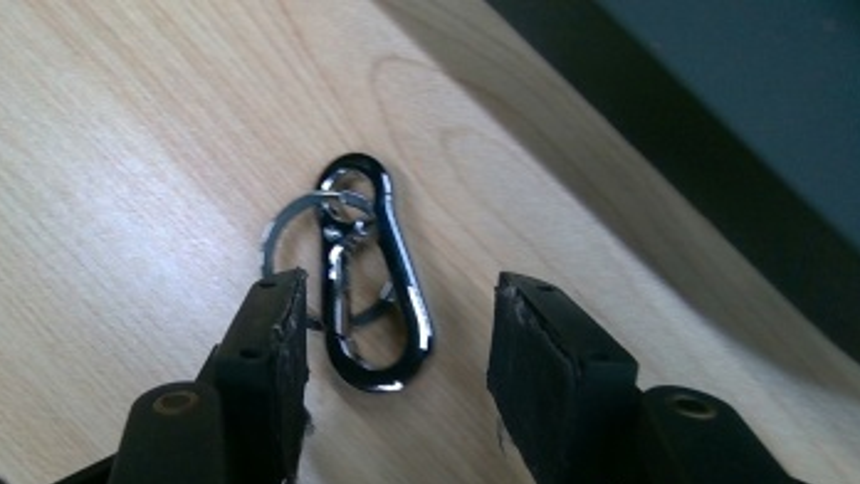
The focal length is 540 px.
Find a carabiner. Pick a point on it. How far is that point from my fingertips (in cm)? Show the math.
Where the fingertips would meet: pixel (399, 327), depth ≈ 11.2 cm
Carabiner: pixel (344, 230), depth ≈ 11.3 cm
Ahead = object depth − fingertip depth = 11.3 − 11.2 = 0.1 cm
Right of the fingertips ≈ -1.1 cm
Down from the fingertips ≈ -2.0 cm
Straight-line distance = √(ahead² + right² + down²) = √(0.1² + (-1.1)² + (-2.0)²) = 2.3 cm
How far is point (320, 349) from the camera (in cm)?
11.9
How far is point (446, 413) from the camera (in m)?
0.12
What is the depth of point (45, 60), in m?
0.12
